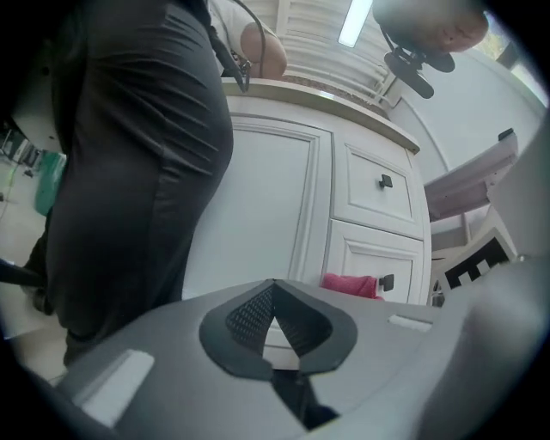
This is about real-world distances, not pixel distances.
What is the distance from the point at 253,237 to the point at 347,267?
0.165 metres

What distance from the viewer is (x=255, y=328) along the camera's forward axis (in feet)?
0.255

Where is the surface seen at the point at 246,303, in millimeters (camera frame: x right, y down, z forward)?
(-18, 52, 69)

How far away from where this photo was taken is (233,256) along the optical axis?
19.2 centimetres

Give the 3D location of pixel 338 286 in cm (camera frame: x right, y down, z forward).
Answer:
(8.4, 9.2, 15.3)

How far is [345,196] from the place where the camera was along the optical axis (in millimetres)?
229

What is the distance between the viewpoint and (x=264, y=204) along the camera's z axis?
0.219 m

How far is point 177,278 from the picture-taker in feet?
0.546

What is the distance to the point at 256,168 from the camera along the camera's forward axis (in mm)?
239

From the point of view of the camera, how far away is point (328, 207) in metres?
0.219

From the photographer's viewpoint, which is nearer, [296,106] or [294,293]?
[294,293]

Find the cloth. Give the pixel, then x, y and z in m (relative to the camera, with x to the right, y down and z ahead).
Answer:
[351,285], at (0.101, 0.089, 0.145)

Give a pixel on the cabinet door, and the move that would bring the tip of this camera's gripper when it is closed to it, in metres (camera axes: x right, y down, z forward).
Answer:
(258, 207), offset (-0.037, -0.071, 0.107)

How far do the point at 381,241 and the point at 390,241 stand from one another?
2.9 centimetres

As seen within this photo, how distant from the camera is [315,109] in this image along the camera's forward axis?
29.9 centimetres

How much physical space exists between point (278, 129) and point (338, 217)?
0.234 meters

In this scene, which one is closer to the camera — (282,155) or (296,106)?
(282,155)

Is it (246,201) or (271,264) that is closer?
(271,264)

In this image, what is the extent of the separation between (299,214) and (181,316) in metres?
0.199
